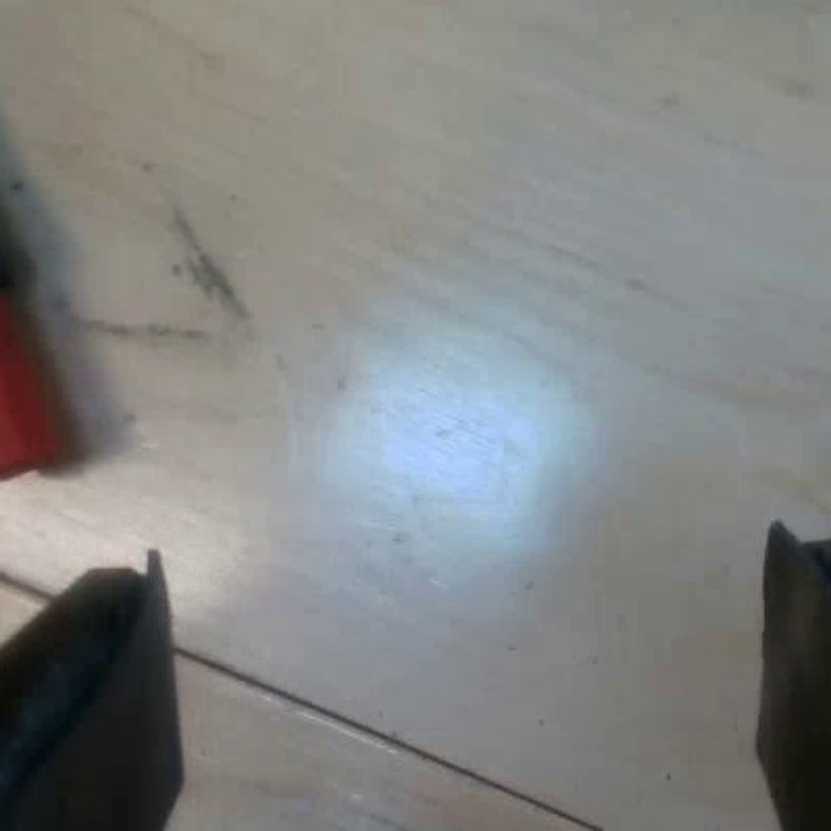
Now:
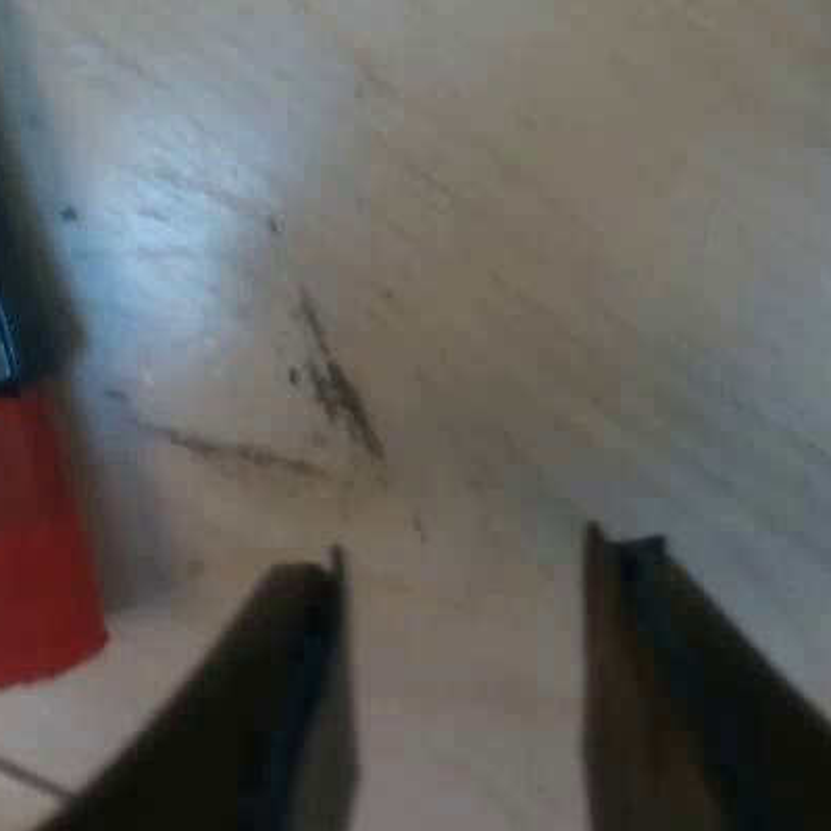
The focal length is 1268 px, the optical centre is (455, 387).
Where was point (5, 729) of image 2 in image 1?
[12, 561]
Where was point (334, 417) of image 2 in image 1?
[209, 294]
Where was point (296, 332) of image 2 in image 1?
[173, 237]
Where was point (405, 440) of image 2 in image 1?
[260, 301]
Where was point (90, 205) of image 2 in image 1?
[30, 178]
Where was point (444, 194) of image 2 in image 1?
[259, 122]
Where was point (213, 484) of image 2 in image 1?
[132, 356]
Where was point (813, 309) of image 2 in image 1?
[541, 147]
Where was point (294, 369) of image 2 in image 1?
[176, 265]
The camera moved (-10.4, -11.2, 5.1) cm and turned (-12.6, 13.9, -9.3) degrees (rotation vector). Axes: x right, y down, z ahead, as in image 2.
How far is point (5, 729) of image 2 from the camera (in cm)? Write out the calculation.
In image 1: (12, 561)
Lens distortion: small
With the camera's turn undone = (12, 561) rotated by (12.6, -13.9, 9.3) degrees = (-376, 174)
Shift in y = 174 - 729 = -555 px
Pixels from centre = 174 - 387 = -213 px
Depth = (focal length × move down - pixels from centre × move ahead) / shift = (1268 × (-11.2) - (-213) × 5.1) / (-555) = (-14201.6 - (-1086.3)) / (-555) = -13115.3 / (-555) = 23.6 cm
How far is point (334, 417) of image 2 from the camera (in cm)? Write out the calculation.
In image 1: (209, 294)
Lens distortion: small
With the camera's turn undone = (209, 294) rotated by (12.6, -13.9, 9.3) degrees = (-108, -88)
Shift in y = -88 - 417 = -505 px
Pixels from centre = -88 - 387 = -475 px
Depth = (focal length × move down - pixels from centre × move ahead) / shift = (1268 × (-11.2) - (-475) × 5.1) / (-505) = (-14201.6 - (-2422.5)) / (-505) = -11779.1 / (-505) = 23.3 cm
